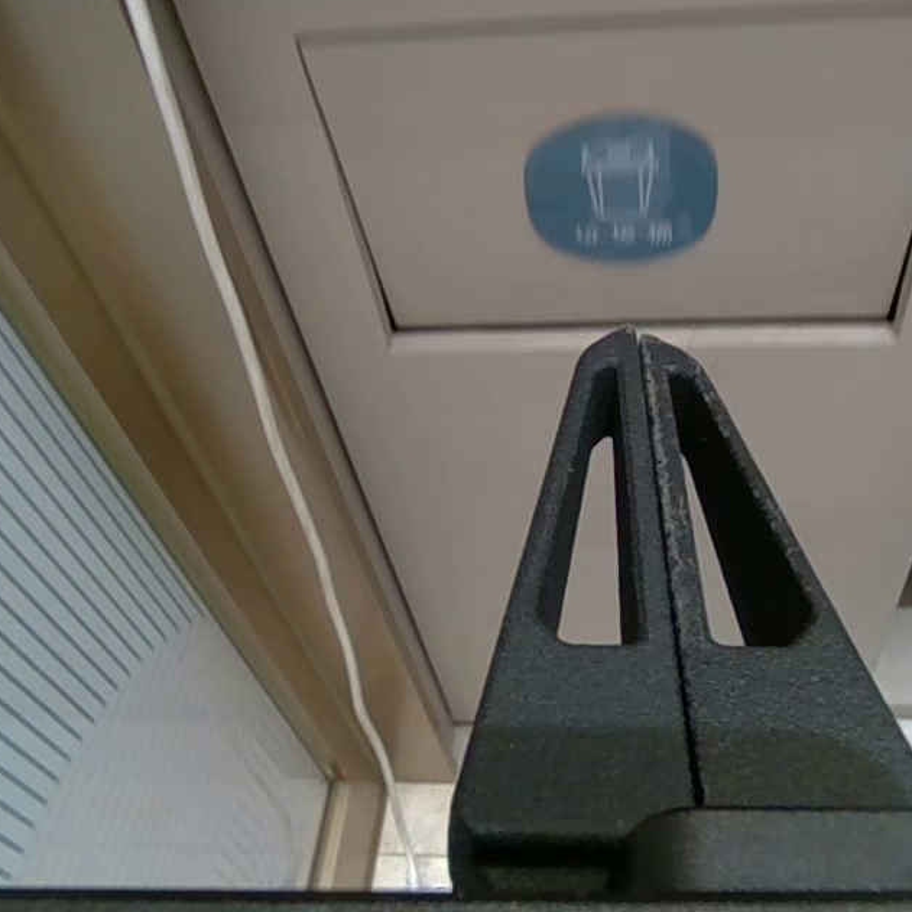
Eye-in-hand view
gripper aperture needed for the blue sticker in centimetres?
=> Roughly 9.8 cm.
